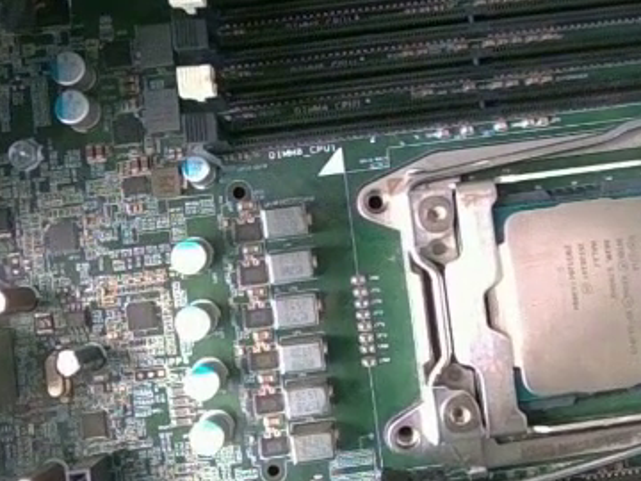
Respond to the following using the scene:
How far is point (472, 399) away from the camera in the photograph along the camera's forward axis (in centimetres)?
16.0

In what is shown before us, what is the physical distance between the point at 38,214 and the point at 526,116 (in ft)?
0.39

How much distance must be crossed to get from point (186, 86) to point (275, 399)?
0.07m

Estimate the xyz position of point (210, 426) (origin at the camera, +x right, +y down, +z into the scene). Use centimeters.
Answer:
(-2.4, 4.2, 16.1)

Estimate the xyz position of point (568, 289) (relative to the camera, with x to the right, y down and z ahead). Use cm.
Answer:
(5.7, 1.1, 15.7)

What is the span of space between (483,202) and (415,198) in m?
0.01

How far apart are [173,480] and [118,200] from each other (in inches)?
2.66

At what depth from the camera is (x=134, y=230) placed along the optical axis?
0.561 ft

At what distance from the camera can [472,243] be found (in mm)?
159

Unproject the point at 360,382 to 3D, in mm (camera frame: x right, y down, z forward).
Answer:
(10, 33, 168)

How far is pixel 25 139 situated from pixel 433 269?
0.334 ft

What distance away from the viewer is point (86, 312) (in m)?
0.17

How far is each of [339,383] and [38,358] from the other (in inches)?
2.82

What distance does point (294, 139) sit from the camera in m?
0.17

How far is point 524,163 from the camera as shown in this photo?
16.4 cm

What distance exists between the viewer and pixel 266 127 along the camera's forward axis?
6.55 inches

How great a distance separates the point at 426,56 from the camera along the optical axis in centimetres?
16.5

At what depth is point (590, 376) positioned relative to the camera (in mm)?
157
